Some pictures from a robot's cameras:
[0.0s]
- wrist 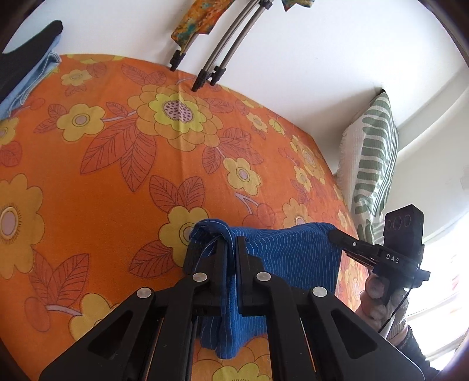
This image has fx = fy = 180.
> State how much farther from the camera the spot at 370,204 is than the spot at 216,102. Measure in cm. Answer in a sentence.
The camera's distance to the spot at 370,204 is greater than its distance to the spot at 216,102 by 19.8 centimeters.
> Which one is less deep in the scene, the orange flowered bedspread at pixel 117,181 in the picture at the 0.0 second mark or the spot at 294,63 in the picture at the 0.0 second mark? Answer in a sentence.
Looking at the orange flowered bedspread at pixel 117,181 in the picture at the 0.0 second mark and the spot at 294,63 in the picture at the 0.0 second mark, what sits nearer the lens is the orange flowered bedspread at pixel 117,181 in the picture at the 0.0 second mark.
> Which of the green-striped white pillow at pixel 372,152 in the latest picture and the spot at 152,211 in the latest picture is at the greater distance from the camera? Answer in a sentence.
Looking at the green-striped white pillow at pixel 372,152 in the latest picture and the spot at 152,211 in the latest picture, the one further back is the green-striped white pillow at pixel 372,152 in the latest picture.
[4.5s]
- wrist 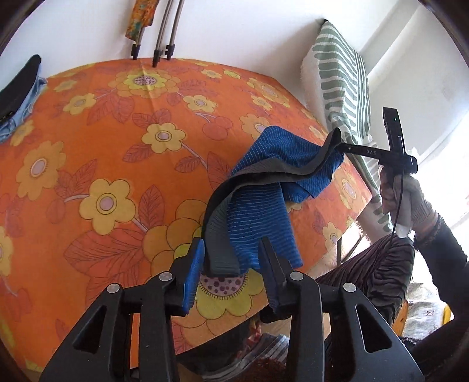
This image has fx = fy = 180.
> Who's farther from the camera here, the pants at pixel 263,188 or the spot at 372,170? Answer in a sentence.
When the pants at pixel 263,188 and the spot at 372,170 are compared by camera distance, the farther is the spot at 372,170.
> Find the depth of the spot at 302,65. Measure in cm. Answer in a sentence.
The spot at 302,65 is at a depth of 58.2 centimeters.
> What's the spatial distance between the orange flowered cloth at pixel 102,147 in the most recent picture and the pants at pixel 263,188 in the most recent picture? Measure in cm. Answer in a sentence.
Between the orange flowered cloth at pixel 102,147 in the most recent picture and the pants at pixel 263,188 in the most recent picture, the distance is 23.0 centimeters.
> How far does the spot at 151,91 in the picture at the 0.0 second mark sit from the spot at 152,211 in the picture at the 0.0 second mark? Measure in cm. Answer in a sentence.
A straight line from the spot at 152,211 in the picture at the 0.0 second mark to the spot at 151,91 in the picture at the 0.0 second mark would be 22.2 centimeters long.
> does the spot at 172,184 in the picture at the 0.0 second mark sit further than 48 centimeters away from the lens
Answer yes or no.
No
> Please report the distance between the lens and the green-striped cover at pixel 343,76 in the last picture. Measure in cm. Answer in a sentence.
The depth of the green-striped cover at pixel 343,76 in the last picture is 50.6 centimeters.
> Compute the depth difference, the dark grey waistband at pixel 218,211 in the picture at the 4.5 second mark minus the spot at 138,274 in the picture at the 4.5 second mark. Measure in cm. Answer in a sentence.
Relative to the camera, the dark grey waistband at pixel 218,211 in the picture at the 4.5 second mark is deeper than the spot at 138,274 in the picture at the 4.5 second mark by 4.2 centimeters.
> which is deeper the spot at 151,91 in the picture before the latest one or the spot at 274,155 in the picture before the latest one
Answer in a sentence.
When the spot at 151,91 in the picture before the latest one and the spot at 274,155 in the picture before the latest one are compared by camera distance, the farther is the spot at 274,155 in the picture before the latest one.
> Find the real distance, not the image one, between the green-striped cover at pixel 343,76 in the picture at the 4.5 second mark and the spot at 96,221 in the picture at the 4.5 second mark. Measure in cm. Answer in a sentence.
The green-striped cover at pixel 343,76 in the picture at the 4.5 second mark and the spot at 96,221 in the picture at the 4.5 second mark are 85.8 centimeters apart.
